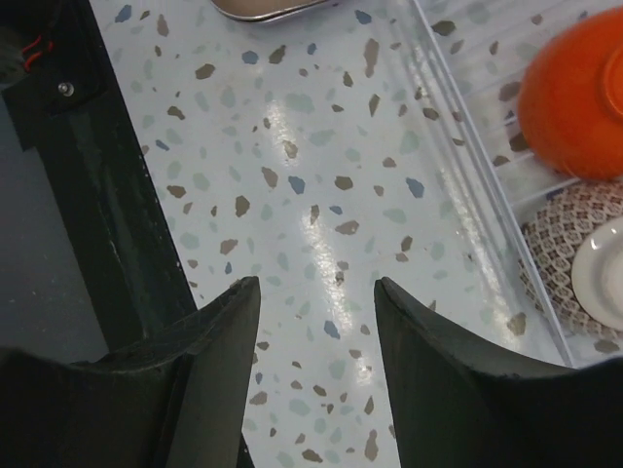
Operator: distance left right from fingers to the grey patterned bowl seen at (571, 214)?
[a] left: 17 centimetres [b] right: 17 centimetres
Robot: b
Operator: What direction, left or right, puts the gripper in line with the pale round plate seen at (598, 262)?
[a] left [b] right
Robot: b
Operator: With 20 centimetres more along my pointing direction, would I still be short of the grey patterned bowl seen at (571, 214)?
[a] No [b] Yes
Robot: a
Operator: How much approach distance remains between the fingertips and the pale round plate seen at (598, 262)?
[a] 17 centimetres [b] 5 centimetres [c] 30 centimetres [d] 10 centimetres
Robot: b
